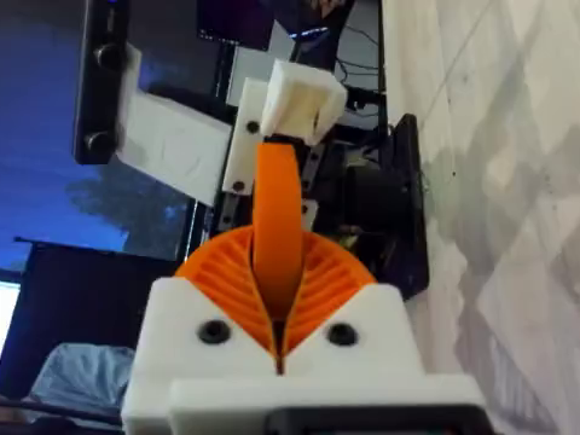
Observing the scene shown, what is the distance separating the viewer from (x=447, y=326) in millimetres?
365

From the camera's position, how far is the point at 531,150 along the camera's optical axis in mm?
302

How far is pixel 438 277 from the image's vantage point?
392mm

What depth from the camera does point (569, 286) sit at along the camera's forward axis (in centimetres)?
25.4

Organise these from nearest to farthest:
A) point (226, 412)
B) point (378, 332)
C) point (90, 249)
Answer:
point (226, 412), point (378, 332), point (90, 249)

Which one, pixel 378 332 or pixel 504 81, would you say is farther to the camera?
pixel 504 81

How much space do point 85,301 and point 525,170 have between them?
1.987 m

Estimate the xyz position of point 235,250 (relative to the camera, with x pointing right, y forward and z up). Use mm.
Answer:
(-22, 172, -13)

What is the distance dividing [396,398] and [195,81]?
8.655 ft

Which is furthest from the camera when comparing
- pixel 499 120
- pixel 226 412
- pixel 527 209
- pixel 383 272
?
pixel 383 272

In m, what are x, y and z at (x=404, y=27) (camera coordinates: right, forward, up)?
(0.146, 0.572, 0.245)

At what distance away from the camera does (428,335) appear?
392 mm

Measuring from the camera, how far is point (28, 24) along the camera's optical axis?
2.439m

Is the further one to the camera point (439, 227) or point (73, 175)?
point (73, 175)

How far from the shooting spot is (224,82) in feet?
8.410

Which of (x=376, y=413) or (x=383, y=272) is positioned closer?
(x=376, y=413)

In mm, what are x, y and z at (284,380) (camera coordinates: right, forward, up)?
(-2, 115, -42)

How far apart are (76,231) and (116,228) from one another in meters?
0.199

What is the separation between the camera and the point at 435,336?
38.1 cm

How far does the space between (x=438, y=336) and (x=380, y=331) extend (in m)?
0.264

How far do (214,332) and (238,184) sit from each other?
156 mm

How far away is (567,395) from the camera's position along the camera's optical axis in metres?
0.243
